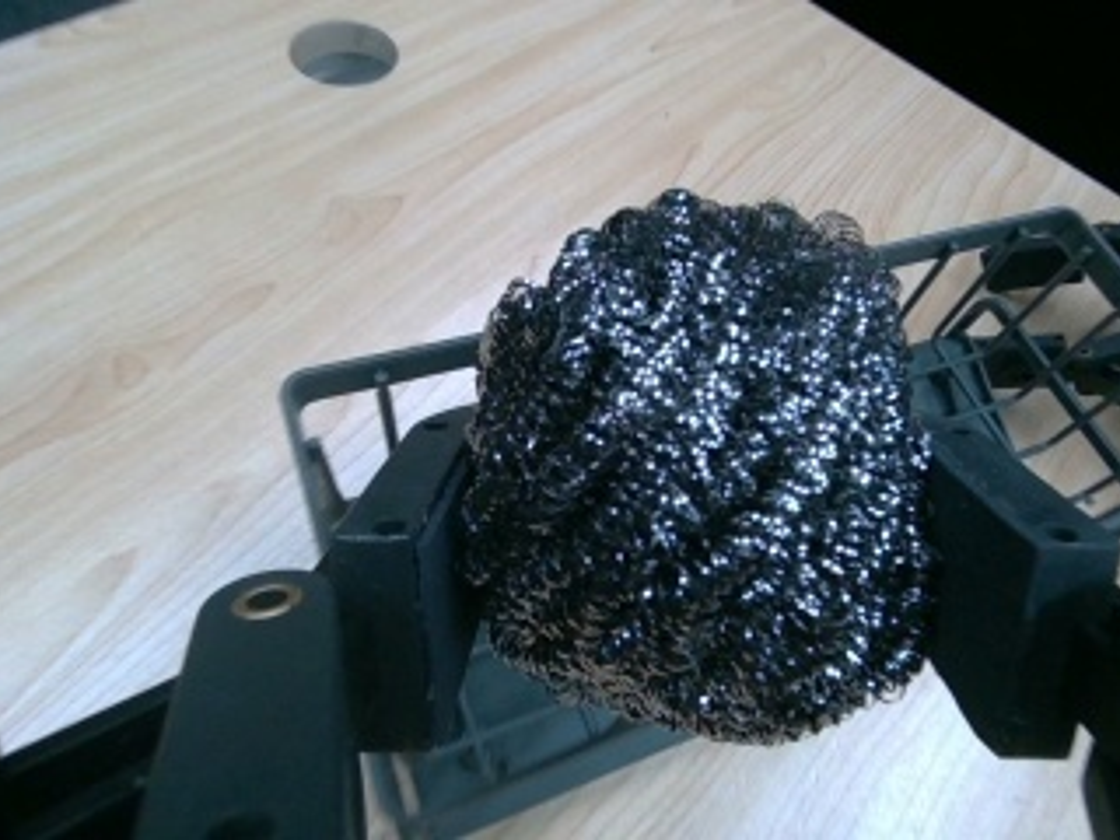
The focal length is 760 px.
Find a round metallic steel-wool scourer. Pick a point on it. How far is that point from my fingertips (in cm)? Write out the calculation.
Where the fingertips would meet: pixel (681, 463), depth ≈ 11.2 cm
Round metallic steel-wool scourer: pixel (698, 565), depth ≈ 7.1 cm
Ahead = object depth − fingertip depth = 7.1 − 11.2 = -4.1 cm
Right of the fingertips ≈ -0.2 cm
Down from the fingertips ≈ 0.7 cm
Distance = √(ahead² + right² + down²) = √((-4.1)² + (-0.2)² + 0.7²) = 4.2 cm
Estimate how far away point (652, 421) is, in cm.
7.2
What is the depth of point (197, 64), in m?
0.338
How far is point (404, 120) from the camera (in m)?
0.342
